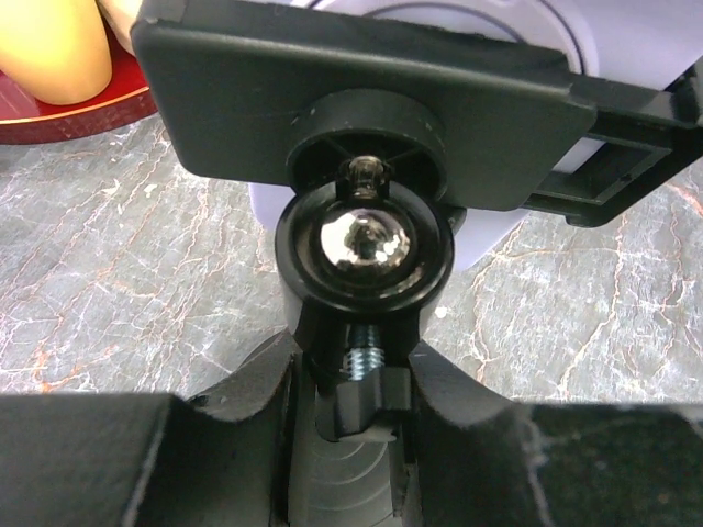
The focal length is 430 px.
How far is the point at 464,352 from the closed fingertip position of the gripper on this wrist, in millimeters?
113

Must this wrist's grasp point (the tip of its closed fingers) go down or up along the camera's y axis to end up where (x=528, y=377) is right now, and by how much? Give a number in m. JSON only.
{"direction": "down", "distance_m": 0.043}

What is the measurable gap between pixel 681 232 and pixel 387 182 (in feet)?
0.993

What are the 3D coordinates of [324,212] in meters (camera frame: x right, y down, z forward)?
(-0.006, -0.009, 0.075)

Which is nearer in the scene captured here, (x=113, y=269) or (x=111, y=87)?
(x=113, y=269)

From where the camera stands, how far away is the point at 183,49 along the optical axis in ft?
0.210

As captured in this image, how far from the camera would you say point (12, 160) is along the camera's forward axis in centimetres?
28.5

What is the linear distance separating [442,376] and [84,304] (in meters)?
0.229

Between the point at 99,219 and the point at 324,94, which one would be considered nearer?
the point at 324,94

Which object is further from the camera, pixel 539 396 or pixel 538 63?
pixel 539 396

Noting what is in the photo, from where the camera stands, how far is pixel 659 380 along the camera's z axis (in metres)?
0.238

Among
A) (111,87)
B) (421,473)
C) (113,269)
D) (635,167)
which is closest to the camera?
(421,473)

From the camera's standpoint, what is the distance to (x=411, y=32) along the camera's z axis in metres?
0.069

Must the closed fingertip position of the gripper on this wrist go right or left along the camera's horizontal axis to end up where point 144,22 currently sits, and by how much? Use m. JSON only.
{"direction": "left", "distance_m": 0.029}

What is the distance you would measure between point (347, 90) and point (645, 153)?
0.209 feet

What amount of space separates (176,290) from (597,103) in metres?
0.231

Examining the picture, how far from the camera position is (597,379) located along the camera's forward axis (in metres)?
0.236

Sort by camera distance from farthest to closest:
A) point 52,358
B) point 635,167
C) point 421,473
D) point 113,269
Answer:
point 113,269
point 52,358
point 635,167
point 421,473

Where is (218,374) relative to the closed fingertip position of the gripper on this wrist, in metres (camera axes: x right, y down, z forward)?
(-0.072, 0.039, 0.077)

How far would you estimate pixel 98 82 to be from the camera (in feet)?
1.004

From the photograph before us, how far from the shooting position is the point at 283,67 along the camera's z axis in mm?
67

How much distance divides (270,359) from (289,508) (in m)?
0.031

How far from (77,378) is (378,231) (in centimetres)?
22.0

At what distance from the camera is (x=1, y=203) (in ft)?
0.883

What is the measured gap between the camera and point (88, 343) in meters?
0.230

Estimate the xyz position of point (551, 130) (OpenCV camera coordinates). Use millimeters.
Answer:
(34, -24, 75)

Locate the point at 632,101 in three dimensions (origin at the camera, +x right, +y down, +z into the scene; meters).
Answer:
(0.049, -0.029, 0.077)
